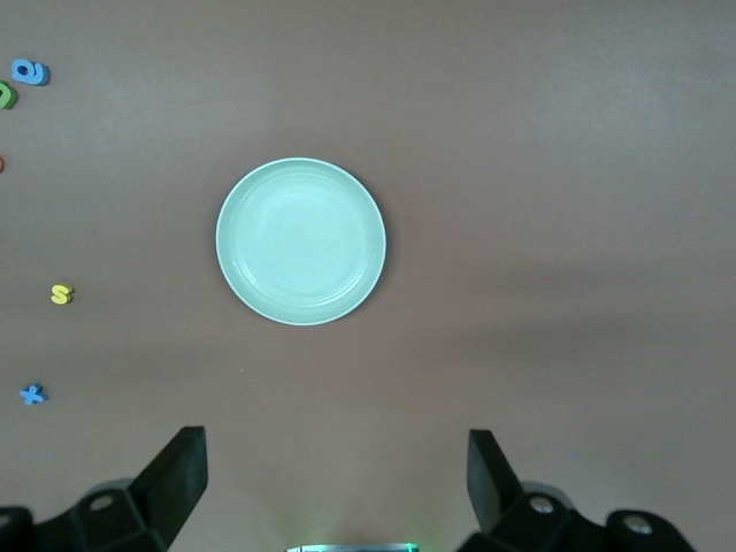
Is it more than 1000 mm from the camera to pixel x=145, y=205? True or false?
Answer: false
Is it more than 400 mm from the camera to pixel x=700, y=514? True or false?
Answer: true
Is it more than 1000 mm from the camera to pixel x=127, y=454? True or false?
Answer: false
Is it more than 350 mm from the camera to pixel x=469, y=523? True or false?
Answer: true
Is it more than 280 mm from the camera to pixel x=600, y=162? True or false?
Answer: true
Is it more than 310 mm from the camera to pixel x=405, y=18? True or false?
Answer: true
